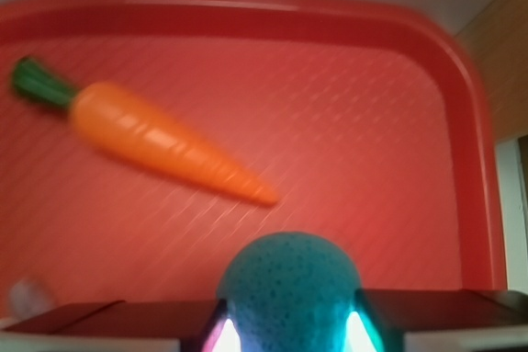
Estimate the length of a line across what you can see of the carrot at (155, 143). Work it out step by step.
Actual span ≈ 13.4 cm
Edges: (17, 61), (254, 203)
Apparent span = √((254 - 17)² + (203 - 61)²) = 276 px
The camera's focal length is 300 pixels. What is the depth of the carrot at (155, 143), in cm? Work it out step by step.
Depth = focal length · actual span / apparent span = 300 · 13.4 / 276 = 14.6 cm
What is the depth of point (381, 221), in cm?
17.1
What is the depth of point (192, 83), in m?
0.159
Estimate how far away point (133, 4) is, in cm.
14.6
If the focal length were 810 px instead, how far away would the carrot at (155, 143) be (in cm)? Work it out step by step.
Depth = focal length · actual span / apparent span = 810 · 13.4 / 276 = 39.3 cm
